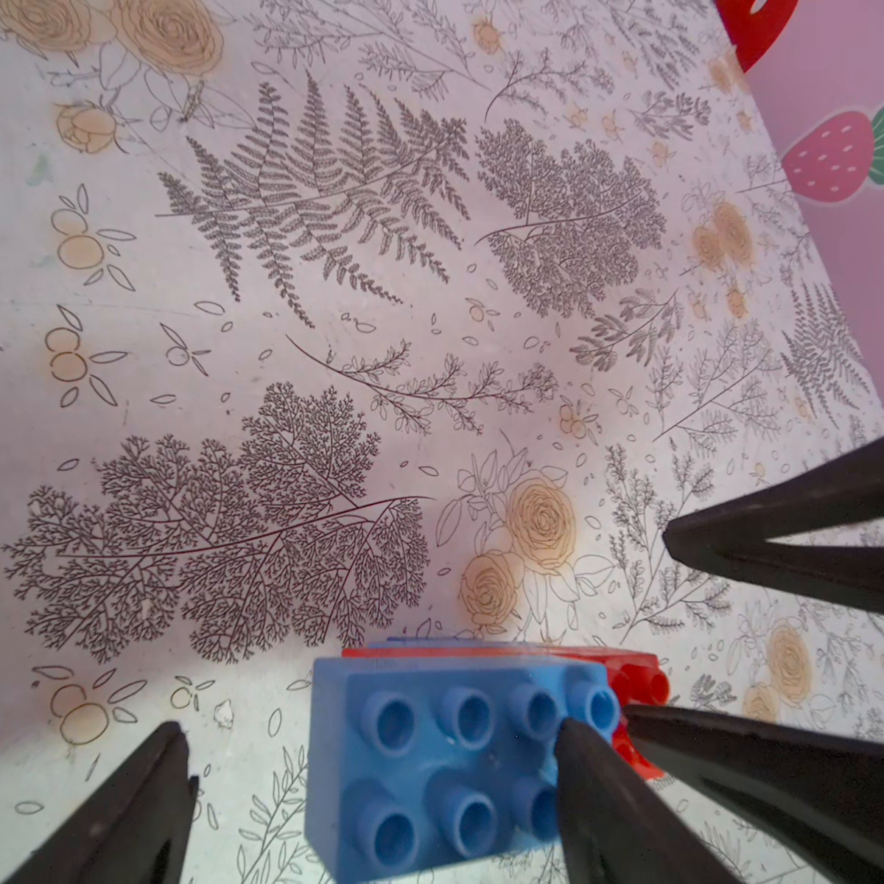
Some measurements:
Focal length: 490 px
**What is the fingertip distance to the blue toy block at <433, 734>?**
1.4 cm, roughly.

